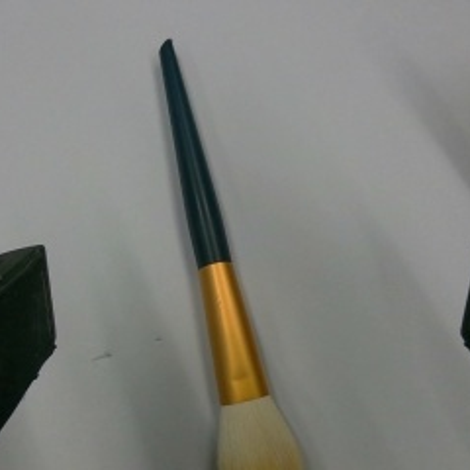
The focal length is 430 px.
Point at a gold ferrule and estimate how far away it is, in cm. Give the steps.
Position in the image: (239, 375)
Edge pixels: (220, 264), (245, 401)
Span in the image = sqrt((245 - 220)**2 + (401 - 264)**2) = 139 px
Physical span ~ 4.5 cm
Depth = focal length * physical span / span in the image = 430 * 4.5 / 139 = 13.9 cm
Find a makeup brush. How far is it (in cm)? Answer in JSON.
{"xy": [257, 443], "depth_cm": 12.4}
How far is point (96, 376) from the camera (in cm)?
14.0
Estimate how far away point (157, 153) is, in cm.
17.3
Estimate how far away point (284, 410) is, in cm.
14.4
